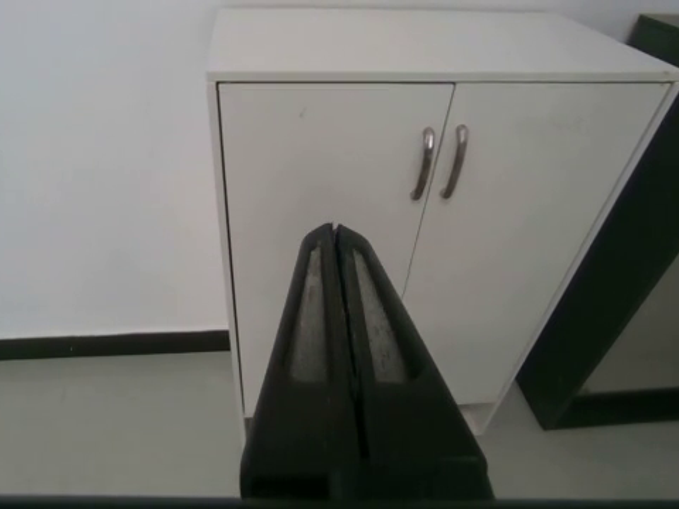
camera-to-point (210, 185) distance: 87.8 cm
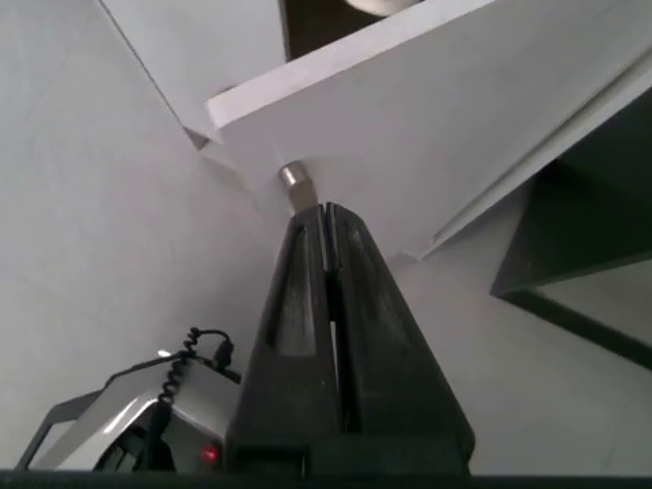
camera-to-point (68, 44) distance: 114.5 cm
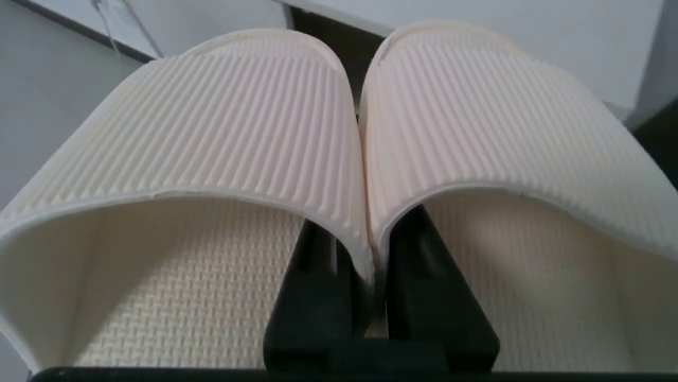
camera-to-point (73, 121) distance: 133.7 cm
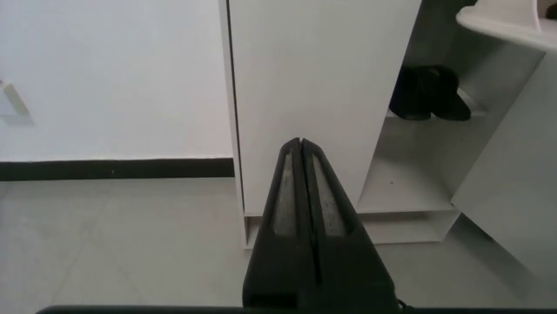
camera-to-point (447, 56) distance: 73.0 cm
